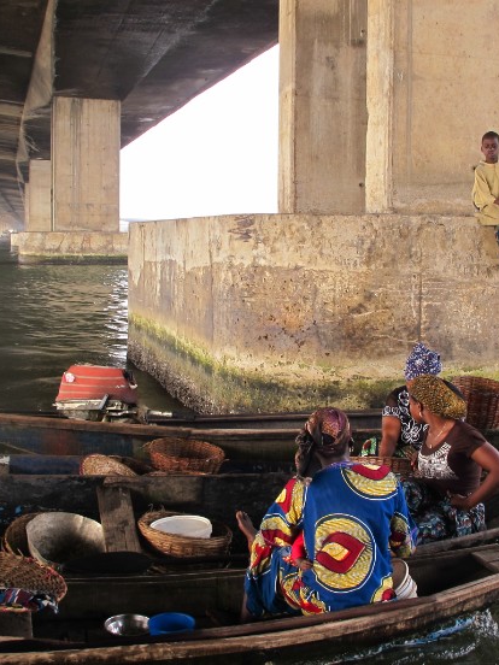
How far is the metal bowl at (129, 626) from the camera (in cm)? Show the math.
Edge pixels: (103, 625), (149, 625)
Physical size ≈ 23.4 cm
Size in pixels = 149 - 103 = 46 px
Focal length ≈ 850 px
Depth = focal length * physical size / size in pixels = 850 * 23.4 / 46 = 432.4 cm
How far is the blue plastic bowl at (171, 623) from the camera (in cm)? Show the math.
Edge pixels: (147, 625), (195, 621)
Physical size ≈ 24.0 cm
Size in pixels = sqrt((195 - 147)^2 + (625 - 621)^2) = 48 px
Depth = focal length * physical size / size in pixels = 850 * 24.0 / 48 = 425.0 cm
